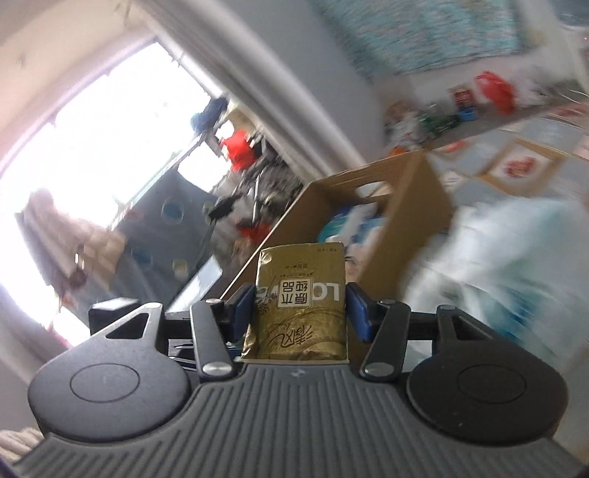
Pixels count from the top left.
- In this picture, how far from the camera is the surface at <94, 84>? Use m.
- It's 2.142 metres away.
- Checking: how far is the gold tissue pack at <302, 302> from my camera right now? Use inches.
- Somewhere near 4.4 inches.
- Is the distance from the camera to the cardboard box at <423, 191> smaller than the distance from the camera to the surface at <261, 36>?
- yes
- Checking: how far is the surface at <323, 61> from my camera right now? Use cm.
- Approximately 158.5 centimetres.
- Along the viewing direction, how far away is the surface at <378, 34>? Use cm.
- Roughly 142.6 centimetres from the viewpoint.
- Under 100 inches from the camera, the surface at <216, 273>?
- yes
